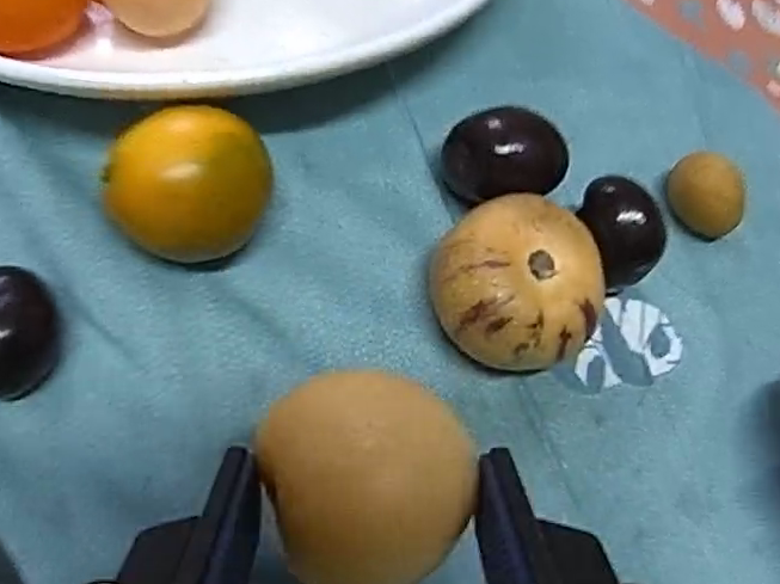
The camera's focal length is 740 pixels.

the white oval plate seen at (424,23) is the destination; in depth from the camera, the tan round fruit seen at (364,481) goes farther
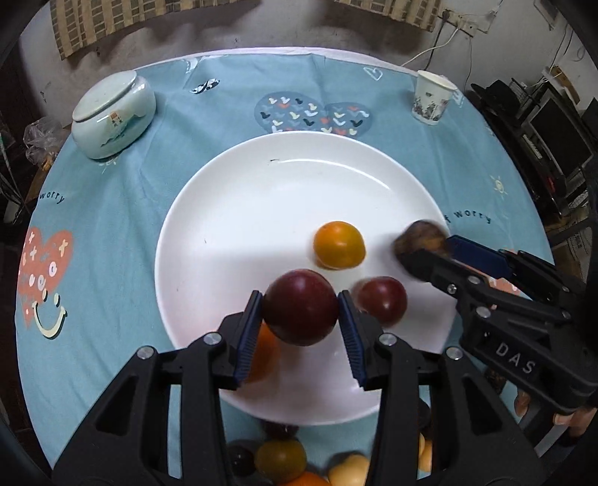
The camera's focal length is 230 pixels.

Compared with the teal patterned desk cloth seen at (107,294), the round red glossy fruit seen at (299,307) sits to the right in the photo.
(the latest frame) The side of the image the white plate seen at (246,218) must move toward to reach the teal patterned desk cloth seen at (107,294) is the left.
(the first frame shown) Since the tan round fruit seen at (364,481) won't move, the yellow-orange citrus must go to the right in the image to meet it.
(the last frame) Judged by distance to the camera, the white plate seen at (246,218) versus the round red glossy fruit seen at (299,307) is farther.
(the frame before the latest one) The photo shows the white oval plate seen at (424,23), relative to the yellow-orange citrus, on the right.
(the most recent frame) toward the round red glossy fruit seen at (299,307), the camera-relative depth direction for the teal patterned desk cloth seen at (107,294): closer
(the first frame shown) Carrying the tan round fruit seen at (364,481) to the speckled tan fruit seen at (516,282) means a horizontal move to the right in the frame.
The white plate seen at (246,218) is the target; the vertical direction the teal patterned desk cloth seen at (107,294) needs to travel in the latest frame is up.
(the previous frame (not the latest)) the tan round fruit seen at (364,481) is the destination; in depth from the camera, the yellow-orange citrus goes closer
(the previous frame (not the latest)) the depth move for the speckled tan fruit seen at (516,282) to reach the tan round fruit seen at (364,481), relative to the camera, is closer
